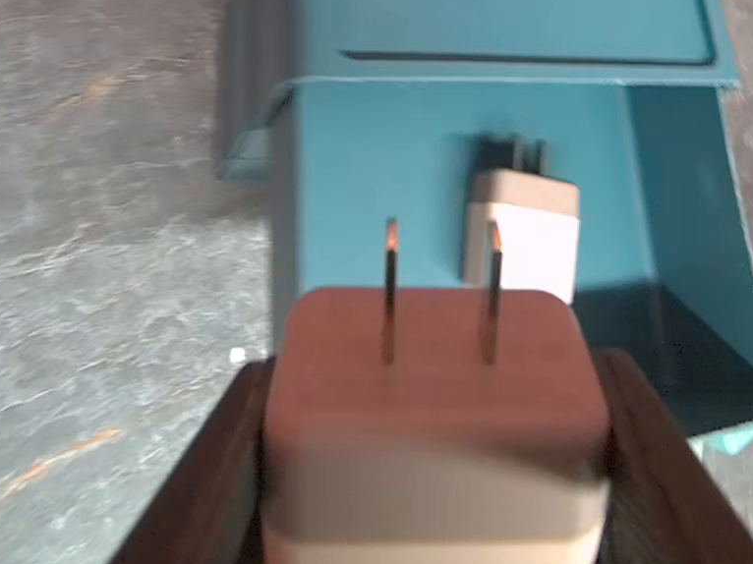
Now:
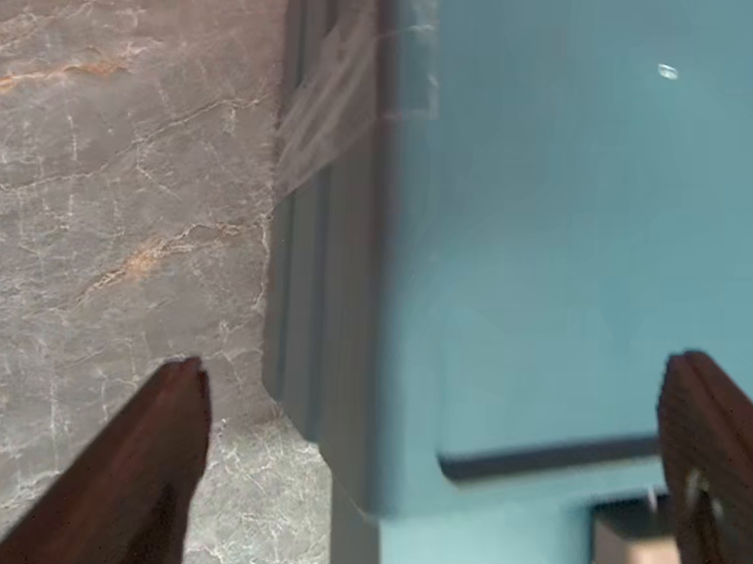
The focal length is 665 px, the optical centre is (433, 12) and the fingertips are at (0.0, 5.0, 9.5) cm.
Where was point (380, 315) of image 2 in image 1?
out of view
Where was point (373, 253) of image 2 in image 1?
out of view
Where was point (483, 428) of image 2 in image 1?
[374, 38]
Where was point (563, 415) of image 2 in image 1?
[433, 35]
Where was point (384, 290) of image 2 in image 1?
out of view
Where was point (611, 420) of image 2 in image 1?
[470, 44]
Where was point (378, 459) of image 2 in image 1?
[299, 46]
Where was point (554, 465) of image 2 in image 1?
[428, 59]
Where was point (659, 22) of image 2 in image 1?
out of view
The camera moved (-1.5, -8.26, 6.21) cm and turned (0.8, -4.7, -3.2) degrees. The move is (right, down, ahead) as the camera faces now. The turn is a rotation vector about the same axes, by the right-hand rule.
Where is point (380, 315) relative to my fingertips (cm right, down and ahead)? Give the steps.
In image 1: out of view, so can't triangulate
Depth ≈ 15.6 cm
Right of the camera ≈ -1.2 cm
Down from the camera ≈ 6.7 cm
Offset = (right, down, depth) − fingertips = (-1.2, 6.7, 15.6) − (0.0, 5.0, 9.5) = (-1.2, 1.7, 6.1) cm
Between the fingers? no
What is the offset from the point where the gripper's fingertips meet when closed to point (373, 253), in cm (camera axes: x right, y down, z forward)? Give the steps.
In image 1: out of view, so can't triangulate
Depth ≈ 16.2 cm
Right of the camera ≈ -1.5 cm
Down from the camera ≈ 5.5 cm
Offset = (right, down, depth) − fingertips = (-1.5, 5.5, 16.2) − (0.0, 5.0, 9.5) = (-1.5, 0.5, 6.7) cm
Between the fingers? no
